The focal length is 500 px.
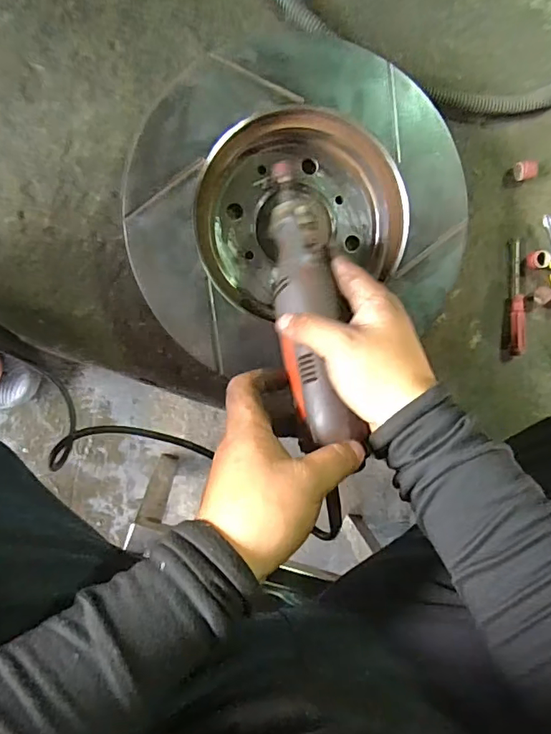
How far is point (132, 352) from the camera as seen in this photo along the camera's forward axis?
414 mm

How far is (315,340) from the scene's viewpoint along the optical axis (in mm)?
300

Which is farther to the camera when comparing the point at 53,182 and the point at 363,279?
the point at 53,182

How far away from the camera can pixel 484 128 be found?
42.8 centimetres

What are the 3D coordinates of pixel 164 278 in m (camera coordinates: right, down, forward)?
(-0.081, -0.065, 0.365)

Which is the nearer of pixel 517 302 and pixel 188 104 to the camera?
pixel 188 104

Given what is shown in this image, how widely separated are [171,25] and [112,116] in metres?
0.083

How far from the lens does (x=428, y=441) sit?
0.892ft

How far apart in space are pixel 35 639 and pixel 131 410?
446 millimetres

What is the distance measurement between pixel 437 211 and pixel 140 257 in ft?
0.741

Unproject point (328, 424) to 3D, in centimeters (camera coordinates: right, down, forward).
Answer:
(3.2, 3.5, 30.8)

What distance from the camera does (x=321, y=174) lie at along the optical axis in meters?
0.409

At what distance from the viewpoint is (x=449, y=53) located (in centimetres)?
41.4

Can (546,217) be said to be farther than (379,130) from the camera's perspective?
Yes

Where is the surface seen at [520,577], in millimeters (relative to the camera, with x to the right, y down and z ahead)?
(125, 108, 257)

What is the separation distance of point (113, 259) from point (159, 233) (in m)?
0.063

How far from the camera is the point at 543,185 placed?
0.440 m

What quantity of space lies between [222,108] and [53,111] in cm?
13.5

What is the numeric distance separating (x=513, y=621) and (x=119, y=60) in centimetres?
45.5

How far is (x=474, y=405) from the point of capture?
463 millimetres

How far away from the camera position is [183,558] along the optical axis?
0.754 ft

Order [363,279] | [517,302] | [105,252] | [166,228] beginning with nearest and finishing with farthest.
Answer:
[363,279]
[166,228]
[105,252]
[517,302]

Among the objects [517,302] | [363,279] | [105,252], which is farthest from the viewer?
[517,302]
